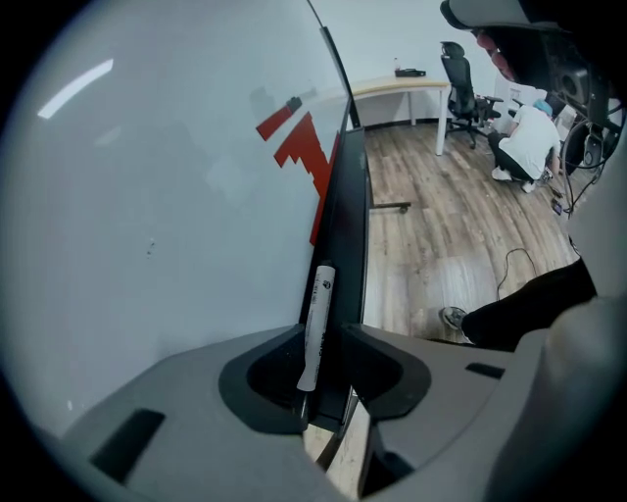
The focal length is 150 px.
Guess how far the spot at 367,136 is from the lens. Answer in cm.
176.0 cm from the camera.
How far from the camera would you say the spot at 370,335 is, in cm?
It's 7.5 cm away.
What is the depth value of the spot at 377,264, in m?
It's roughly 0.987 m from the lens.
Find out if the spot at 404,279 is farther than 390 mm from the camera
Yes
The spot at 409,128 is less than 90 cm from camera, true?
No
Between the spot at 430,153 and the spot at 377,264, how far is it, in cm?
My estimate is 143.6 cm.
